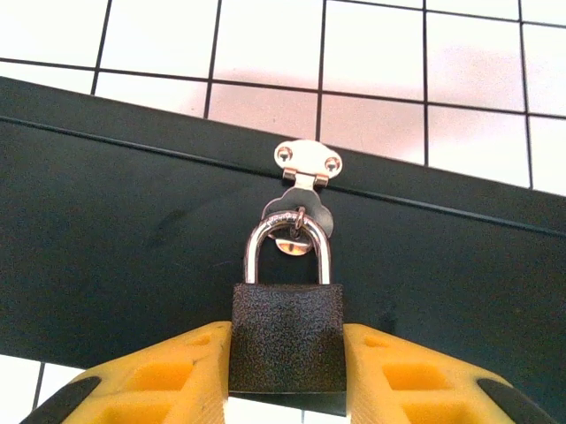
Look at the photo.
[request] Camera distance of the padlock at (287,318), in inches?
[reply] 3.4
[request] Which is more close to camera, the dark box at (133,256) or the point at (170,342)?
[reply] point at (170,342)
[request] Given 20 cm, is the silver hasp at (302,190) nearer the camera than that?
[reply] yes
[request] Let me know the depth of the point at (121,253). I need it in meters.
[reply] 0.107
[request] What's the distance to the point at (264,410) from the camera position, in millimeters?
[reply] 269
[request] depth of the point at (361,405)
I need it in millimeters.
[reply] 71
